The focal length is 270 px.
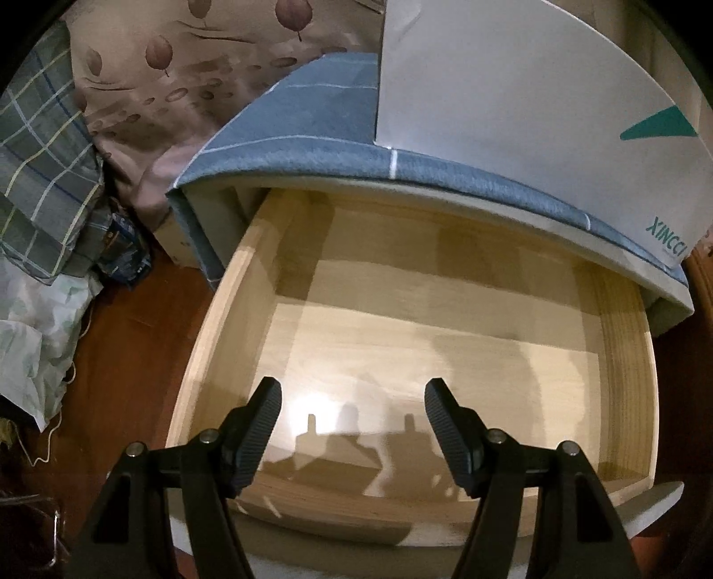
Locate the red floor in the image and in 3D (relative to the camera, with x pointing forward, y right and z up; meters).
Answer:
[124, 356], at (0.530, -0.606, -0.135)

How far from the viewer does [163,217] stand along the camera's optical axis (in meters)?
0.461

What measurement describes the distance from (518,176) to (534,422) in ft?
0.700

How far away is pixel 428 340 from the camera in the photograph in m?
0.236

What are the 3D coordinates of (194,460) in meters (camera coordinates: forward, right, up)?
(0.057, -0.043, -0.042)

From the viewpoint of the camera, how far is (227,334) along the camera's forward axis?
0.167m

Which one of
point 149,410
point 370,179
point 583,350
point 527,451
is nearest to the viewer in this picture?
point 527,451

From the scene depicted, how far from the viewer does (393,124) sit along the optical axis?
0.405ft

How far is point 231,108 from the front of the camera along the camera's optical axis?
0.401 meters

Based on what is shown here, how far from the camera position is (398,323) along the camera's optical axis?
24.3 cm

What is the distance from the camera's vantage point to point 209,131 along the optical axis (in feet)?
1.481

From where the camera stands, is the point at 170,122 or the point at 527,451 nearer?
the point at 527,451

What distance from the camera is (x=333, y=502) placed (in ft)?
0.443

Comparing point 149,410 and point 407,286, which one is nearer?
point 407,286

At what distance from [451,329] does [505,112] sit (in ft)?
0.617

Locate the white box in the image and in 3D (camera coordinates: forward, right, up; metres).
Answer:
(512,102), at (0.091, 0.080, 0.102)

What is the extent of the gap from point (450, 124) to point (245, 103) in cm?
48.6

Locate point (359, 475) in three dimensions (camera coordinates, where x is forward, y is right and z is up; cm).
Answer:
(18.3, 0.5, -13.1)

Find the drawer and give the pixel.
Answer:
[624, 356]

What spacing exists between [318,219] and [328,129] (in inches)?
5.94
